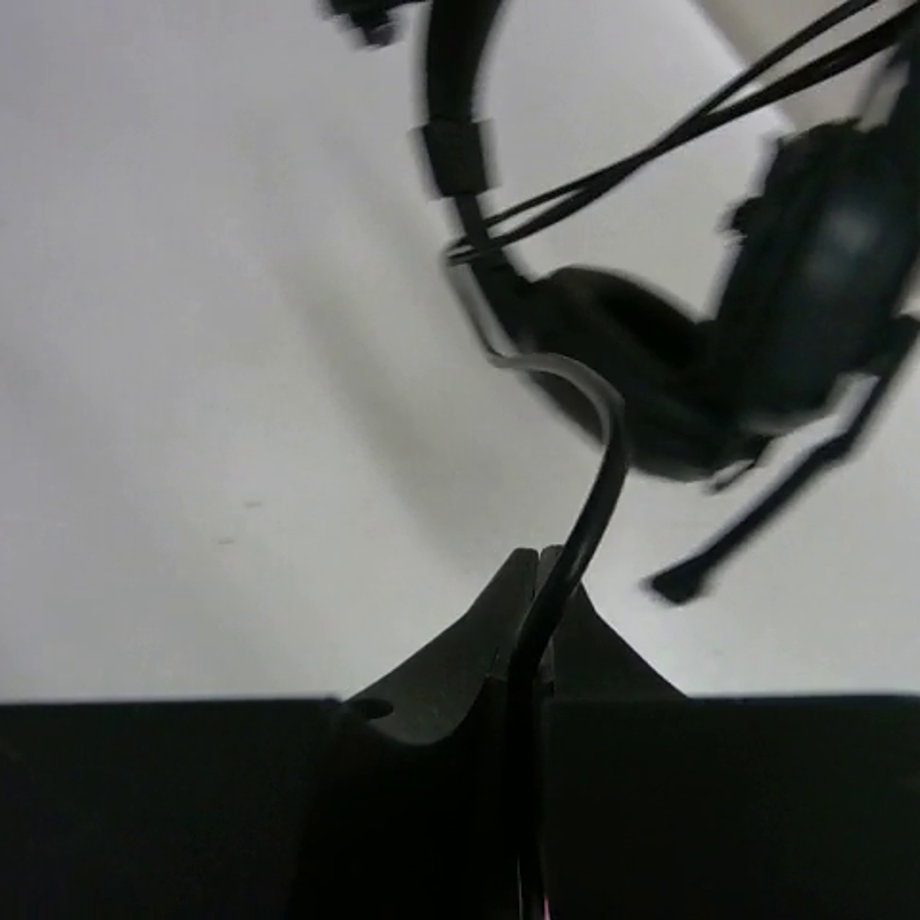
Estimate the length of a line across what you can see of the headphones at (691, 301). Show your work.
True span ~ 14.2 cm
Edges: (482, 301), (903, 301)
Span in pixels = 903 - 482 = 421 px
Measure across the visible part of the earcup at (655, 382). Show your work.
True span ~ 8.9 cm
Edges: (551, 277), (732, 461)
Span in pixels = sqrt((732 - 551)**2 + (461 - 277)**2) = 258 px
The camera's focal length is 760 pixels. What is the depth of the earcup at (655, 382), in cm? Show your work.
Distance from the camera = focal length * true span / span in pixels = 760 * 8.9 / 258 = 26.2 cm
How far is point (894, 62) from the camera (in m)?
0.189
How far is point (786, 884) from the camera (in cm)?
2.9
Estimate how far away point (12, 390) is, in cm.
45.9
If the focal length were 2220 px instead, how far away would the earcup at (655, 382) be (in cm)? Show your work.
Distance from the camera = focal length * true span / span in pixels = 2220 * 8.9 / 258 = 76.6 cm
